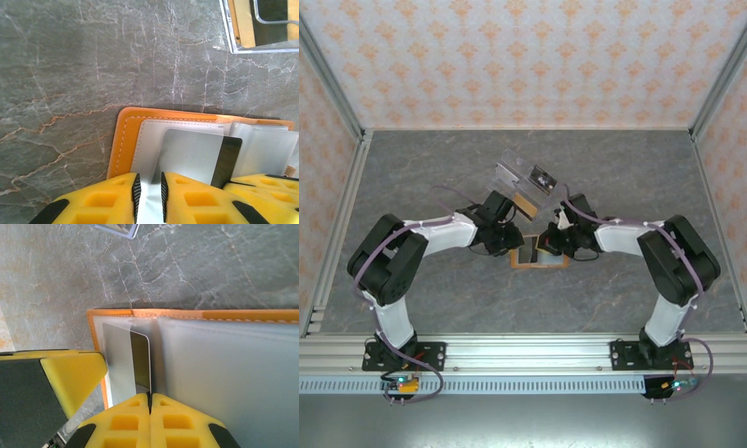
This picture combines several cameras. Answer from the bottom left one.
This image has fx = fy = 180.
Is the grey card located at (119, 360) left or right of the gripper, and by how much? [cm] left 2.2 cm
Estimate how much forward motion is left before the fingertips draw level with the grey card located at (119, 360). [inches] 1.3 in
